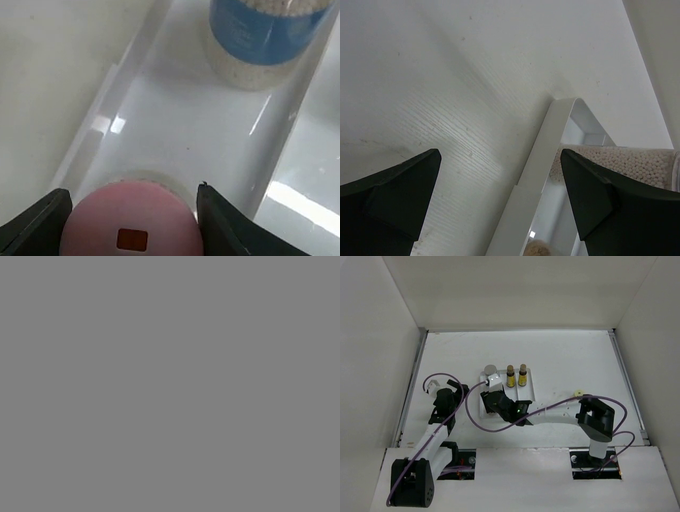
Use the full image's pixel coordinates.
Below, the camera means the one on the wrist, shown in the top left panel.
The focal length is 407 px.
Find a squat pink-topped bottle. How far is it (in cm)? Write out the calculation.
Position in the image: (131, 249)
Opposite edges: (59, 254), (202, 254)
Span in the image = 202 - 59 = 143 px
Real span ~ 4.4 cm
Distance from the camera = focal length * real span / span in the image = 407 * 4.4 / 143 = 12.5 cm
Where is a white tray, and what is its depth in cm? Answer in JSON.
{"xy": [125, 90], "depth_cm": 26.1}
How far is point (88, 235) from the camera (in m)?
0.124
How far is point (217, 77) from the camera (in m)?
0.263
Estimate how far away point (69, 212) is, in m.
0.142
